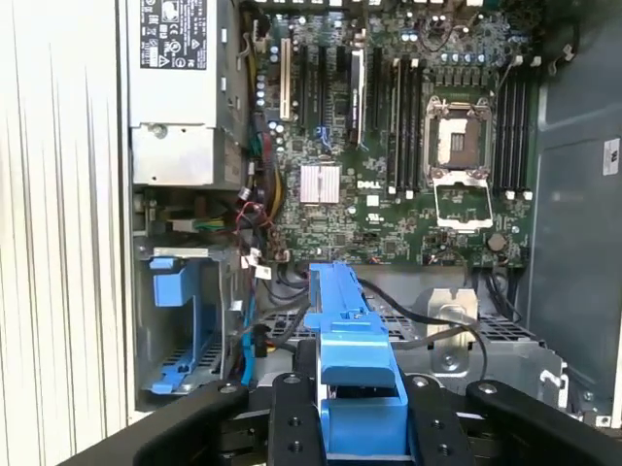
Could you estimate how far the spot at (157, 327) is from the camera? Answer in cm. 36.8 centimeters
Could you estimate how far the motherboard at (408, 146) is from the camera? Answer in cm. 44.4 centimeters
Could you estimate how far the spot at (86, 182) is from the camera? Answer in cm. 30.2 centimeters
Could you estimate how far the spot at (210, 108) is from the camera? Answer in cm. 29.7 centimeters
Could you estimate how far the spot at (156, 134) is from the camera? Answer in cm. 29.9 centimeters
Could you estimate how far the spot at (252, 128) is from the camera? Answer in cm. 43.4 centimeters
